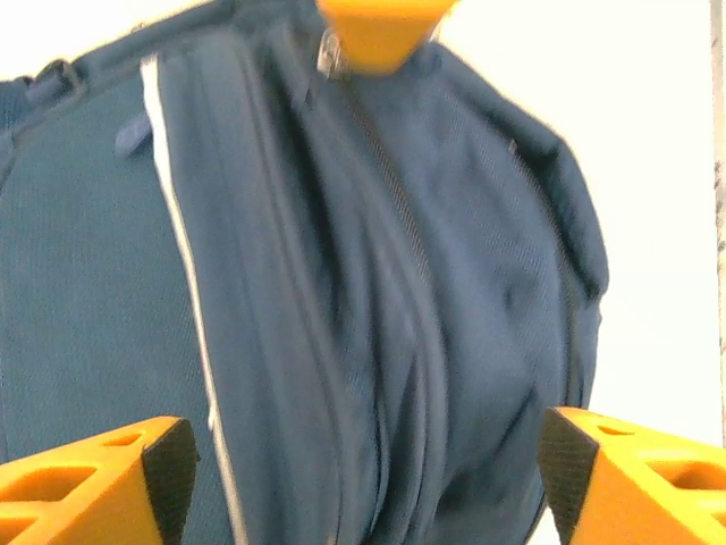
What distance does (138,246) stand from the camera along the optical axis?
0.18 m

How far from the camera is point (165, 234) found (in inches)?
7.24

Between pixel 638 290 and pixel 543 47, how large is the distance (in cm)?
14.7

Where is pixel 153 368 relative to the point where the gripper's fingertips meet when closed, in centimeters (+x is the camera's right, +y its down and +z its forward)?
(-8.0, 0.4, 7.7)

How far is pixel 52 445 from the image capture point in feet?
0.55

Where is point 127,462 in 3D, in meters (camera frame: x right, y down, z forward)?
(-0.038, 0.031, 0.071)

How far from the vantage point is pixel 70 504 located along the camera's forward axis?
0.06 m

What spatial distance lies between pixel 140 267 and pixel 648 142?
0.25m

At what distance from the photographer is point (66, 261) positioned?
18.9 cm

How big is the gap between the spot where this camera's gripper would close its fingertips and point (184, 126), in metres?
0.14

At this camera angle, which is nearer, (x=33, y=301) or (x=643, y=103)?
(x=33, y=301)

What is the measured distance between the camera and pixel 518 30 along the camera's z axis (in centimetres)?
26.0

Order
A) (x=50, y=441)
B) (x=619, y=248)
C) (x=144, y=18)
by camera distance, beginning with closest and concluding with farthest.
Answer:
1. (x=50, y=441)
2. (x=619, y=248)
3. (x=144, y=18)

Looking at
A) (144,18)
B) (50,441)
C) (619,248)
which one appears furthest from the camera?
(144,18)

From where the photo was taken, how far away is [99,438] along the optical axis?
0.265 ft

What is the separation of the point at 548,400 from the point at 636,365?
8.2 cm

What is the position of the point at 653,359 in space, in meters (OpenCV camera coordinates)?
(0.137, 0.041, 0.202)

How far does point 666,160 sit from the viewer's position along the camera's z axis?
0.22 metres

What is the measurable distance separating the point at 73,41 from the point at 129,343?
302mm

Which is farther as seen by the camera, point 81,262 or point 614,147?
point 614,147

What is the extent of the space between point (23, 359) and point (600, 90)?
12.08 inches

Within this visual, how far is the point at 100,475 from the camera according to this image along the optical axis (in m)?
0.07

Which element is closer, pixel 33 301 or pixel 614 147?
pixel 33 301

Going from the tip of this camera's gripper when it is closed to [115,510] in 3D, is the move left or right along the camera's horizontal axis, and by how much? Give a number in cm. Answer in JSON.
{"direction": "left", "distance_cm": 3.8}

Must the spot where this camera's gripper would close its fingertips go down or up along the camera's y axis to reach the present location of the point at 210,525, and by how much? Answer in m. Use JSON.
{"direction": "down", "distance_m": 0.056}

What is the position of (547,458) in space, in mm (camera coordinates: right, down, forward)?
(38, 38, 89)

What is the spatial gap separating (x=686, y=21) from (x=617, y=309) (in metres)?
0.17
